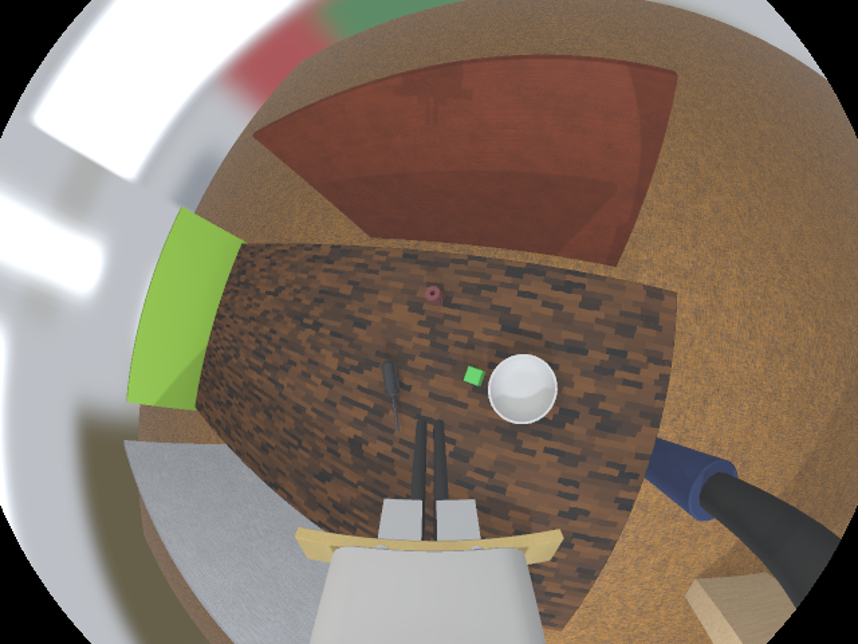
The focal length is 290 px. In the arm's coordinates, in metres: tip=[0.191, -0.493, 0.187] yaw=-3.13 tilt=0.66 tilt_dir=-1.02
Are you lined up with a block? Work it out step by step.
Block: pixel (473, 376)
Spot straight below the gripper: (492, 411)
Offset right in the picture ≈ -0.019 m
Offset up in the picture ≈ 0.048 m
Picture right, in the arm's axes = (cos(yaw), sin(yaw)) = (cos(-3.13), sin(-3.13)) = (-1.000, -0.012)
Picture up, in the arm's axes = (-sin(yaw), cos(yaw)) = (0.012, -1.000)
Move = offset right · picture right + offset up · picture up = -0.019 · (-1.000, -0.012) + 0.048 · (0.012, -1.000) = (0.020, -0.048) m
Goal = tip + move = (0.191, -0.493) + (0.020, -0.048) = (0.211, -0.541) m
Distance to move = √(0.020² + (-0.048)²) = 0.052 m
Lined up (within 0.02 m)? 0.052 ≥ 0.02, so no
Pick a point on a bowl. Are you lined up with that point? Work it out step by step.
Bowl: pixel (522, 389)
Spot straight below the gripper: (492, 411)
Offset right in the picture ≈ 0.042 m
Offset up in the picture ≈ 0.028 m
Picture right, in the arm's axes = (cos(yaw), sin(yaw)) = (cos(-3.13), sin(-3.13)) = (-1.000, -0.012)
Picture up, in the arm's axes = (-sin(yaw), cos(yaw)) = (0.012, -1.000)
Move = offset right · picture right + offset up · picture up = 0.042 · (-1.000, -0.012) + 0.028 · (0.012, -1.000) = (-0.042, -0.029) m
Goal = tip + move = (0.191, -0.493) + (-0.042, -0.029) = (0.149, -0.522) m
Distance to move = √((-0.042)² + (-0.029)²) = 0.051 m
Lined up (within 0.02 m)? 0.051 ≥ 0.02, so no
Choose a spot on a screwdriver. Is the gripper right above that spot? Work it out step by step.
Screwdriver: pixel (392, 385)
Spot straight below the gripper: (492, 411)
Offset right in the picture ≈ -0.142 m
Offset up in the picture ≈ 0.038 m
Picture right, in the arm's axes = (cos(yaw), sin(yaw)) = (cos(-3.13), sin(-3.13)) = (-1.000, -0.012)
Picture up, in the arm's axes = (-sin(yaw), cos(yaw)) = (0.012, -1.000)
Move = offset right · picture right + offset up · picture up = -0.142 · (-1.000, -0.012) + 0.038 · (0.012, -1.000) = (0.142, -0.036) m
Goal = tip + move = (0.191, -0.493) + (0.142, -0.036) = (0.333, -0.529) m
Distance to move = √(0.142² + (-0.036)²) = 0.146 m
Lined up (within 0.02 m)? 0.146 ≥ 0.02, so no
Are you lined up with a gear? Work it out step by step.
Gear: pixel (435, 295)
Spot straight below the gripper: (492, 411)
Offset right in the picture ≈ -0.074 m
Offset up in the picture ≈ 0.167 m
Picture right, in the arm's axes = (cos(yaw), sin(yaw)) = (cos(-3.13), sin(-3.13)) = (-1.000, -0.012)
Picture up, in the arm's axes = (-sin(yaw), cos(yaw)) = (0.012, -1.000)
Move = offset right · picture right + offset up · picture up = -0.074 · (-1.000, -0.012) + 0.167 · (0.012, -1.000) = (0.076, -0.166) m
Goal = tip + move = (0.191, -0.493) + (0.076, -0.166) = (0.267, -0.659) m
Distance to move = √(0.076² + (-0.166)²) = 0.183 m
Lined up (within 0.02 m)? 0.183 ≥ 0.02, so no
